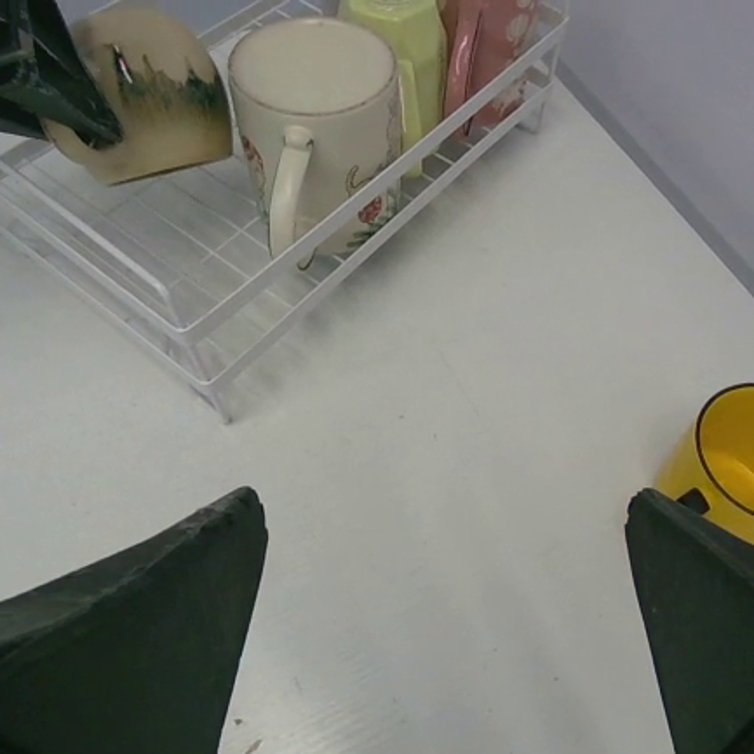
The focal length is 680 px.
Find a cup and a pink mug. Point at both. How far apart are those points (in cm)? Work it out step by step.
Cup: pixel (314, 79), depth ≈ 39.7 cm
Pink mug: pixel (488, 30), depth ≈ 48.2 cm
Difference in the image plane ≈ 13.3 cm
Depth difference = 48.2 - 39.7 = 8.5 cm
Straight-line distance = sqrt(difference in the image plane^2 + depth difference^2) = sqrt(13.3^2 + 8.5^2) = 15.8 cm
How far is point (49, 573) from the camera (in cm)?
39.8
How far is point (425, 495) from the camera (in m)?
0.44
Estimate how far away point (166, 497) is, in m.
0.43
